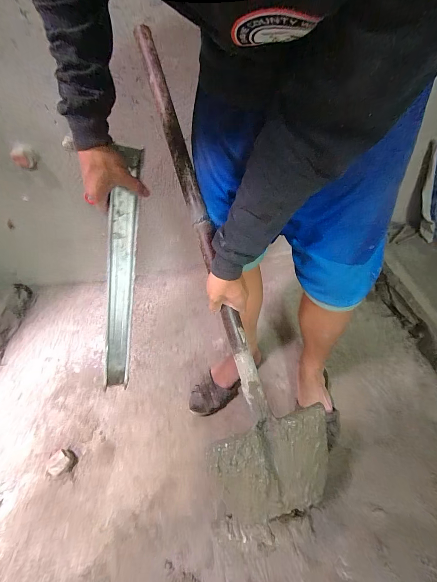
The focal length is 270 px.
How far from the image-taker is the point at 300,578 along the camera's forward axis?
1.769 feet

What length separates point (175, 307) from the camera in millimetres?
1105

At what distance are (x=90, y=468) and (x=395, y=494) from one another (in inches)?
29.97

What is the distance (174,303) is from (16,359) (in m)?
0.608

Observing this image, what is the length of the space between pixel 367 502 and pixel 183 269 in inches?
39.10

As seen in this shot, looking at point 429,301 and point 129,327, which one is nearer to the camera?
point 129,327

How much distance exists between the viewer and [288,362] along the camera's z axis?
2.863 feet

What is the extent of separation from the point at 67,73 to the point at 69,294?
1033 millimetres

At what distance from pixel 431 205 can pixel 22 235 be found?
1.585 meters

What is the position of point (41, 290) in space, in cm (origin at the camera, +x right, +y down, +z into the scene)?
(-80.1, -0.3, 120.4)

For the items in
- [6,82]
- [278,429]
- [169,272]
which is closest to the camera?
[278,429]

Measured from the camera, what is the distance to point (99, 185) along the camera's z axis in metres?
0.405

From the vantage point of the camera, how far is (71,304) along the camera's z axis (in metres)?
1.146

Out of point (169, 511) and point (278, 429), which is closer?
point (278, 429)

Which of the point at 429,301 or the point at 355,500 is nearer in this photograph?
the point at 355,500

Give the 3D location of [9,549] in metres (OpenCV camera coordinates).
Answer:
(-0.482, 0.596, 0.611)

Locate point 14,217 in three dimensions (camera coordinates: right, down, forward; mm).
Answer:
(-764, -275, 993)

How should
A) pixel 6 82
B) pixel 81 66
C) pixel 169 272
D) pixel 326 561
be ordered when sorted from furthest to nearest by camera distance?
1. pixel 169 272
2. pixel 6 82
3. pixel 326 561
4. pixel 81 66

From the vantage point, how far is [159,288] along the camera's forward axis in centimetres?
117.0

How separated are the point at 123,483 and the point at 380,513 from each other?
0.615 metres

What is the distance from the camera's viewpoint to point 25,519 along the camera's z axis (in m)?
0.648

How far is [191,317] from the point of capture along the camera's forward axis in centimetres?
105.5

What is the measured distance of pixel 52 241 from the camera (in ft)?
3.477
